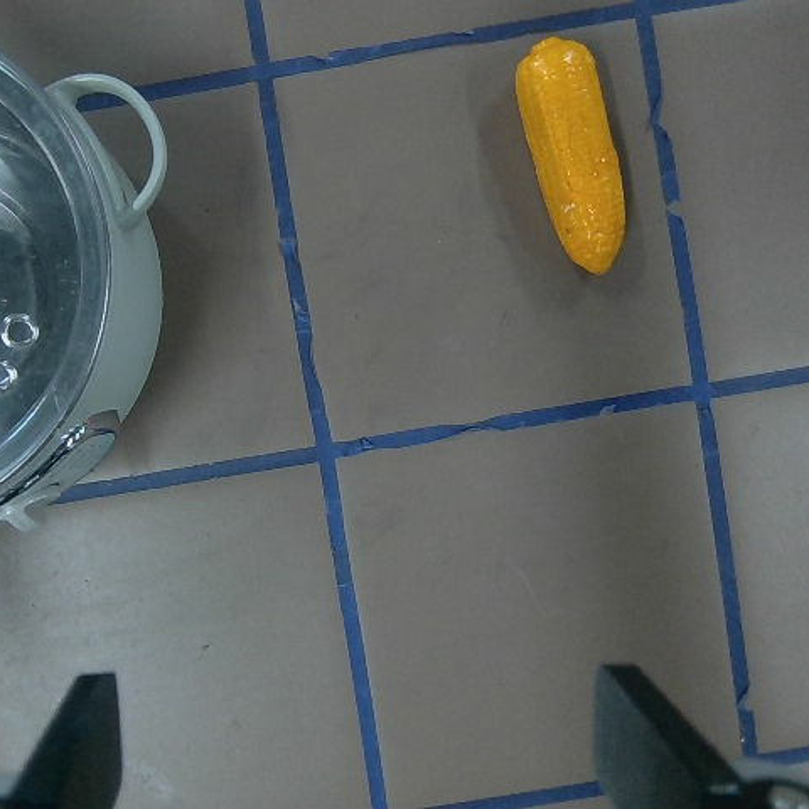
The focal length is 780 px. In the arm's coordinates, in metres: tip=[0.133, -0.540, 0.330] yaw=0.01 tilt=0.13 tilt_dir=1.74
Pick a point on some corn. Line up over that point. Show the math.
Corn: pixel (557, 85)
Going straight down, the gripper lands at: (326, 513)
Error right in the image ≈ 0.134 m
Error up in the image ≈ 0.245 m
Image right, in the arm's axes = (cos(yaw), sin(yaw)) = (cos(0.01), sin(0.01)) = (1.000, 0.010)
Image up, in the arm's axes = (-sin(yaw), cos(yaw)) = (-0.010, 1.000)
Move = error right × image right + error up × image up = 0.134 × (1.000, 0.010) + 0.245 × (-0.010, 1.000) = (0.132, 0.246) m
Target = tip + move = (0.133, -0.540) + (0.132, 0.246) = (0.265, -0.294) m
Length of the move = √(0.132² + 0.246²) = 0.279 m
Lined up before the move (within 0.02 m)? 0.279 ≥ 0.02, so no
